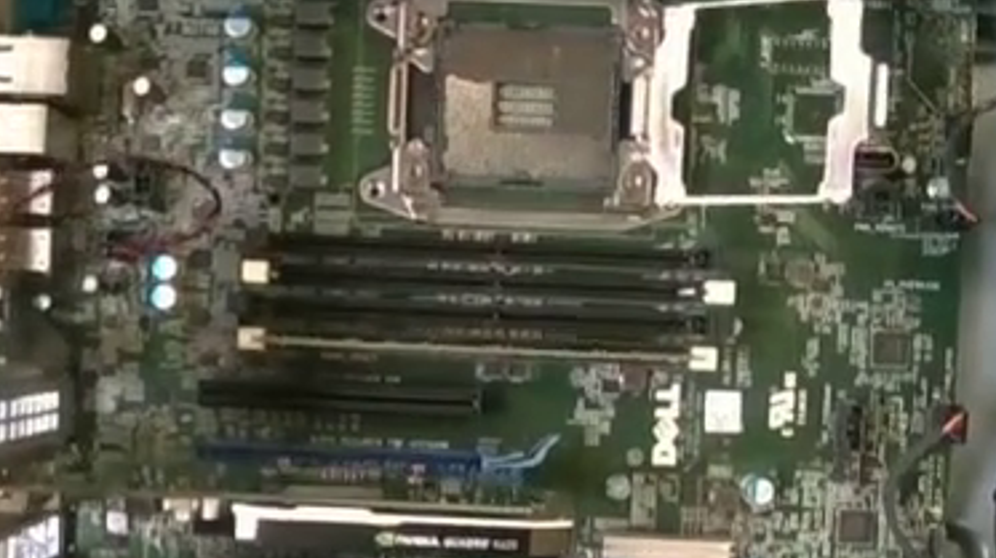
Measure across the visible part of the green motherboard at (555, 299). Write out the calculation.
Real span ≈ 27.9 cm
Endpoints: (84, 289), (954, 309)
Span in the image = √((954 - 84)² + (309 - 289)²) = 870 px
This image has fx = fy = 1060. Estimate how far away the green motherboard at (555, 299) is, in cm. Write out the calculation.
Depth = focal length · real span / span in the image = 1060 · 27.9 / 870 = 34.0 cm
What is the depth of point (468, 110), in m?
0.336
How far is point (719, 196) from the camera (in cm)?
33.8
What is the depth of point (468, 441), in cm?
34.2
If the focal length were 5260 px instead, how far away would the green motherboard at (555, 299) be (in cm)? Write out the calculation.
Depth = focal length · real span / span in the image = 5260 · 27.9 / 870 = 168.7 cm
